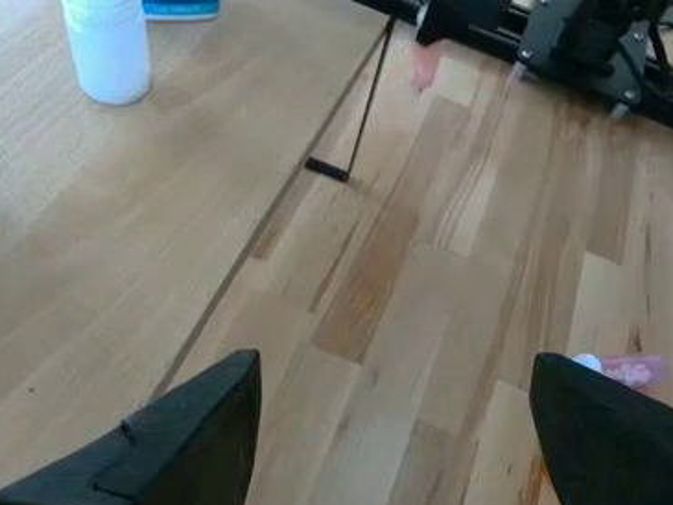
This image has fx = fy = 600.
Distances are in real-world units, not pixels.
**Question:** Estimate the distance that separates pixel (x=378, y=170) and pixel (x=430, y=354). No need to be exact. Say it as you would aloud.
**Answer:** seventeen centimetres

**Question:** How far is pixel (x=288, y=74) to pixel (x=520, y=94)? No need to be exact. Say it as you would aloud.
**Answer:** thirty-four centimetres

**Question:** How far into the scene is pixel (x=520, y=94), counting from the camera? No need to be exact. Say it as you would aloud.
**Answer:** fifty-nine centimetres

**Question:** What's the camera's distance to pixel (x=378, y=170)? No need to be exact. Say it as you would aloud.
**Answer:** fifty centimetres

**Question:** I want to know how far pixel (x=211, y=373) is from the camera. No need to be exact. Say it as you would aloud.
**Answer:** nine centimetres

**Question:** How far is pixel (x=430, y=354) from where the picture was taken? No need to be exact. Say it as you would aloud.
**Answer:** forty-one centimetres

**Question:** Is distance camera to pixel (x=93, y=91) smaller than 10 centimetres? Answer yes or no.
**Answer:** no

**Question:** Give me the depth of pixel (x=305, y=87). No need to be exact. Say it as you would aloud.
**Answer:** thirty-two centimetres

